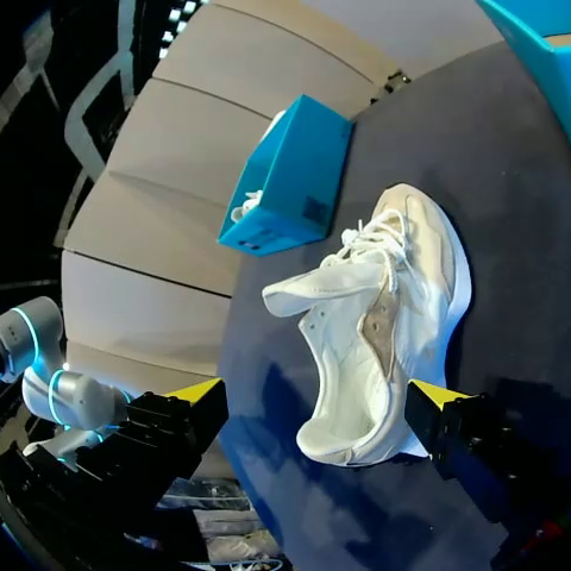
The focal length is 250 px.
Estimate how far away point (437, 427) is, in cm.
8.0
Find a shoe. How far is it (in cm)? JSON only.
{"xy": [387, 300], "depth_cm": 17.0}
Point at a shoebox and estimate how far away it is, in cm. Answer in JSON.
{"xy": [294, 165], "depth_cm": 40.4}
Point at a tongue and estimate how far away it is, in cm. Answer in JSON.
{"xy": [292, 296], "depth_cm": 16.4}
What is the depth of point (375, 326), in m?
0.163
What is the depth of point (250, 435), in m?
0.522
